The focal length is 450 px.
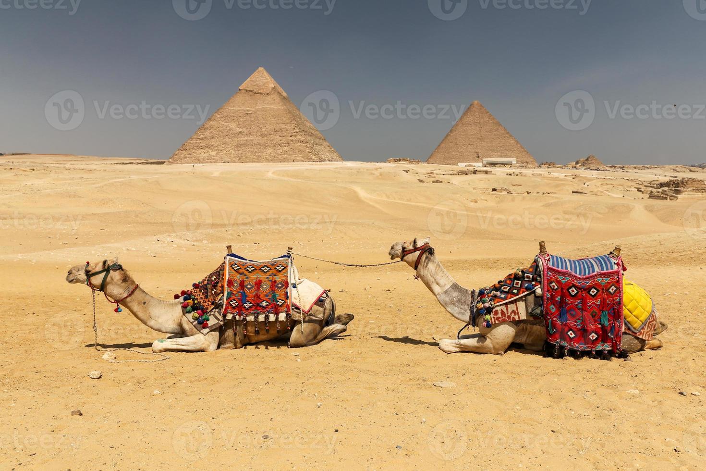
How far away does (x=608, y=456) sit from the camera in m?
2.78

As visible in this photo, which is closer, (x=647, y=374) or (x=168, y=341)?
(x=647, y=374)

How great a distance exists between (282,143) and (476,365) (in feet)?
249

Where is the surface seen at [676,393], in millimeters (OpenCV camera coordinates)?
(2545, 1245, 3574)

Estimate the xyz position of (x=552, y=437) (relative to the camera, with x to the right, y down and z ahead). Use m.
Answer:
(1.32, 1.33, 3.00)

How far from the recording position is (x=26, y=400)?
3.59m

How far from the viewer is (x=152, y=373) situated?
13.8 feet

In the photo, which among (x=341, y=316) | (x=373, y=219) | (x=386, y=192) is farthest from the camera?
(x=386, y=192)

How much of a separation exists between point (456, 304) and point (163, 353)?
306 cm

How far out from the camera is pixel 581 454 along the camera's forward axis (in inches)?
111

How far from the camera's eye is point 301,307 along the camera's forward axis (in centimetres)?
477

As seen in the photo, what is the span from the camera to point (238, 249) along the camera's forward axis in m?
12.2

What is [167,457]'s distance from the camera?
2.81 meters

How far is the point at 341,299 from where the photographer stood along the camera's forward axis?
748 centimetres

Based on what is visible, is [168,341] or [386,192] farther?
[386,192]

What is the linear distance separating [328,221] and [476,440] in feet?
47.4

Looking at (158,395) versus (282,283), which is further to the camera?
(282,283)

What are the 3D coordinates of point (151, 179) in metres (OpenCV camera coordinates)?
(-12.11, -3.35, 27.23)

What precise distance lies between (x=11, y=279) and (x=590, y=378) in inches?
354

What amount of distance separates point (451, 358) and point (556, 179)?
4186 cm

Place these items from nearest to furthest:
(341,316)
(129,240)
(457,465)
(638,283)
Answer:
1. (457,465)
2. (341,316)
3. (638,283)
4. (129,240)

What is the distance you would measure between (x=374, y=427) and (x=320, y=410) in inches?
18.4

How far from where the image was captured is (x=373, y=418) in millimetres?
3273
